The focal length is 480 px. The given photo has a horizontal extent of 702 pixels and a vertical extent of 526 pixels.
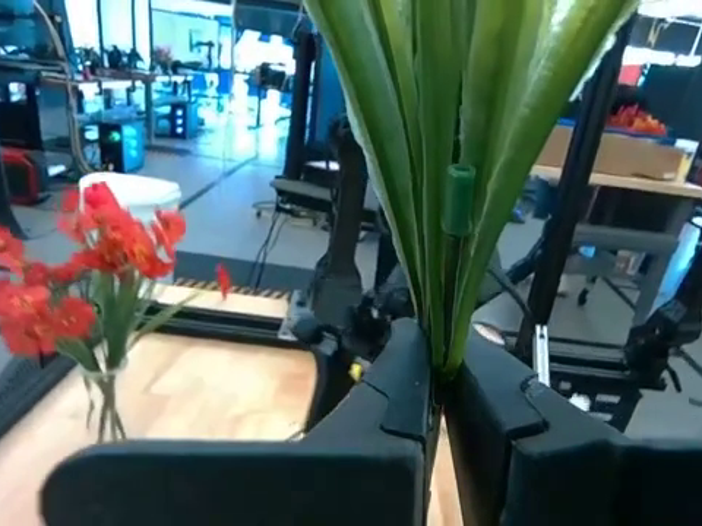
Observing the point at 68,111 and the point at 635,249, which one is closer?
the point at 635,249

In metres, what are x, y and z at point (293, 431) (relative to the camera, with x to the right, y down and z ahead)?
(-0.080, 0.239, 0.675)

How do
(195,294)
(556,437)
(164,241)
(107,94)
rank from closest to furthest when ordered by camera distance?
1. (556,437)
2. (164,241)
3. (195,294)
4. (107,94)

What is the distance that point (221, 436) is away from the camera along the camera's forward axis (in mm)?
653

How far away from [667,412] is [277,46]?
15.114 feet

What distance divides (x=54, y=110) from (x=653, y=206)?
192.36 inches

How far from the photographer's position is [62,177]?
455.3 cm

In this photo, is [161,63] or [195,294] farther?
[161,63]

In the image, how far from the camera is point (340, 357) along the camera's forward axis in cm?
44.7

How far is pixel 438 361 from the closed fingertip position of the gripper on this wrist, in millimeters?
20

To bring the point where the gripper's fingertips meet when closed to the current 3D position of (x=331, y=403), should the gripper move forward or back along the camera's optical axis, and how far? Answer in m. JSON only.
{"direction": "forward", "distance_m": 0.338}

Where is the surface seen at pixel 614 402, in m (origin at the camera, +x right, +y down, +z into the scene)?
(0.508, 0.269, 0.867)

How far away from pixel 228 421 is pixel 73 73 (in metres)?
4.818

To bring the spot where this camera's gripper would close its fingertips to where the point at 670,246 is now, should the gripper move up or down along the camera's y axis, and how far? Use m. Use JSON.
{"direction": "up", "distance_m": 0.121}

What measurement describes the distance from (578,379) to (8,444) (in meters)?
0.890

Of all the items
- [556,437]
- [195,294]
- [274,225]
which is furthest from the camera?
[274,225]

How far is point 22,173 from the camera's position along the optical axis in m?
4.217

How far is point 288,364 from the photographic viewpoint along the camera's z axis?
82.9cm

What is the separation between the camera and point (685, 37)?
2984 millimetres

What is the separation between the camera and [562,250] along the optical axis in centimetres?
77.7

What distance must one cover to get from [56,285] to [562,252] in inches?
27.83

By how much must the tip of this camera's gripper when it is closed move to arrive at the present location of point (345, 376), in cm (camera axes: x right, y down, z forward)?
(-2.3, 8.7, 33.9)

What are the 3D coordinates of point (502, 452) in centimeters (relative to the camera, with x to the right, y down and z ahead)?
(1.9, 2.4, 5.9)

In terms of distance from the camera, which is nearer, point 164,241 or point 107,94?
point 164,241

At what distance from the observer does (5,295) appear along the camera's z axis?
0.396 m

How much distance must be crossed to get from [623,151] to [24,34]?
4.814 meters

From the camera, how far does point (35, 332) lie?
0.396m
